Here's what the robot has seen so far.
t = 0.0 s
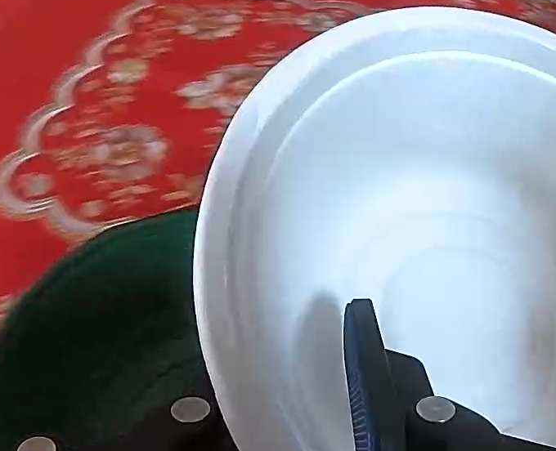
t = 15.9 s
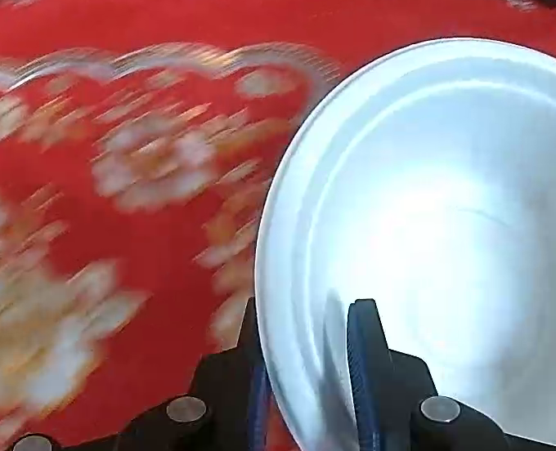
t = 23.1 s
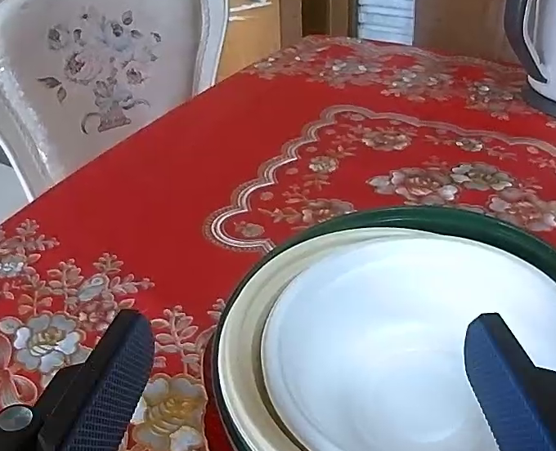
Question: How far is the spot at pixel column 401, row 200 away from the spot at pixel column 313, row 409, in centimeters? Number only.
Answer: 25.8

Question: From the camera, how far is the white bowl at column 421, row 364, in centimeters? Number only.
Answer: 21.6

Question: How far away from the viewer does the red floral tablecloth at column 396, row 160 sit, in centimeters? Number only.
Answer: 45.9

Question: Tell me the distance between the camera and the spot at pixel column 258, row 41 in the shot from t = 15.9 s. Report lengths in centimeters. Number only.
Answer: 23.8

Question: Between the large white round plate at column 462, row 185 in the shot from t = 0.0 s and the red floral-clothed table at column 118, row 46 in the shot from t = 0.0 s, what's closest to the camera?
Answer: large white round plate

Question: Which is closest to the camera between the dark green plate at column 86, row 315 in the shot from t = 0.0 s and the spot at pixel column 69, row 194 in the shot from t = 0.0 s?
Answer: dark green plate at column 86, row 315 in the shot from t = 0.0 s

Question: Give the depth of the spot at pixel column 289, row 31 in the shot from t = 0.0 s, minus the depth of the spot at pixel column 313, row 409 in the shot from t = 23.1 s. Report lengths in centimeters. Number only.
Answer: 19.8

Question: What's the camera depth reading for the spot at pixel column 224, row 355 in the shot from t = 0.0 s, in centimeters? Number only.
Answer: 8.6

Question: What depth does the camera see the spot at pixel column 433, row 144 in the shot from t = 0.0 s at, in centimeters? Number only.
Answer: 14.7

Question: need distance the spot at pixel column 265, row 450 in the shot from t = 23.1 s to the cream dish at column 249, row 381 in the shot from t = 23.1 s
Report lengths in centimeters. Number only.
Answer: 2.9

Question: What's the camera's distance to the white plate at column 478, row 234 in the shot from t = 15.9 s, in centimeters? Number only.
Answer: 15.4

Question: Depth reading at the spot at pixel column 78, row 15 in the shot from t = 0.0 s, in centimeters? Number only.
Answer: 38.8

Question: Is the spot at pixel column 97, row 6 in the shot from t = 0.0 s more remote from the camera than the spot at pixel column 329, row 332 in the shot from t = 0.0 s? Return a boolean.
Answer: true

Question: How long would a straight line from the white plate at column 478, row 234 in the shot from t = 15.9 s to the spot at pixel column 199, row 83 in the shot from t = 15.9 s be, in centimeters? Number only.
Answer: 13.9

